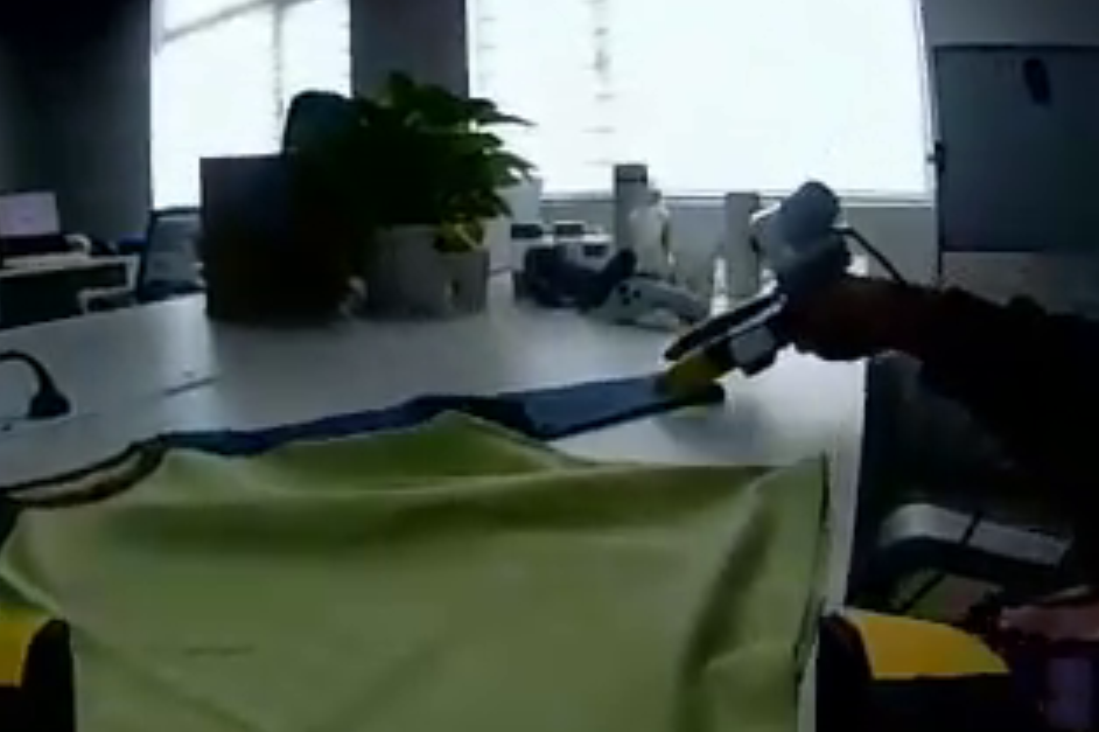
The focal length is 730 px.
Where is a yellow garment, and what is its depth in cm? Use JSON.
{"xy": [439, 709], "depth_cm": 21.2}
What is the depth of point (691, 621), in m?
0.241
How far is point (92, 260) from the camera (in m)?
3.056
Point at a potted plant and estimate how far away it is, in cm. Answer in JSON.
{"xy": [407, 166], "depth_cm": 108.0}
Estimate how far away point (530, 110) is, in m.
2.791
